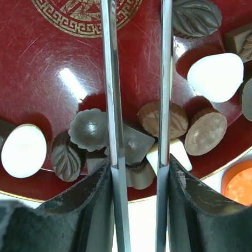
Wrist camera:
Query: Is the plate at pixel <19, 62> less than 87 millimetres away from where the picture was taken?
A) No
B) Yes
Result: A
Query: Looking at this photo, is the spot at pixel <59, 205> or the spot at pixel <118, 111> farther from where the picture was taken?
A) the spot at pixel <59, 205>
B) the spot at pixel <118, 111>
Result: B
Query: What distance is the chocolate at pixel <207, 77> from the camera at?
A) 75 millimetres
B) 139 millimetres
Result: B
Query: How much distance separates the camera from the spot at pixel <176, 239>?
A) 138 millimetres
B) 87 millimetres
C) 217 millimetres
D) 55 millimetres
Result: B
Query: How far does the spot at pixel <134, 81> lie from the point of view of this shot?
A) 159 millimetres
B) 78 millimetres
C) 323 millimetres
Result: A
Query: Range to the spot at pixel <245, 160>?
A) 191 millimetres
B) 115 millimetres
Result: A
